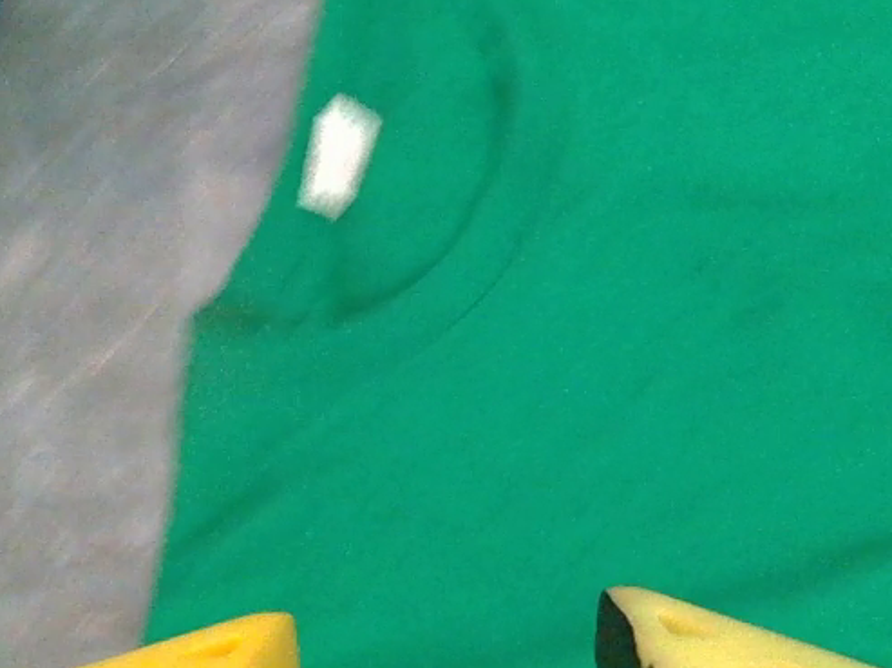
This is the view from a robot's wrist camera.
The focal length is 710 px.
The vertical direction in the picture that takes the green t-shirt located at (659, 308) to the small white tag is up.
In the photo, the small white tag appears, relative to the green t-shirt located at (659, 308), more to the left.
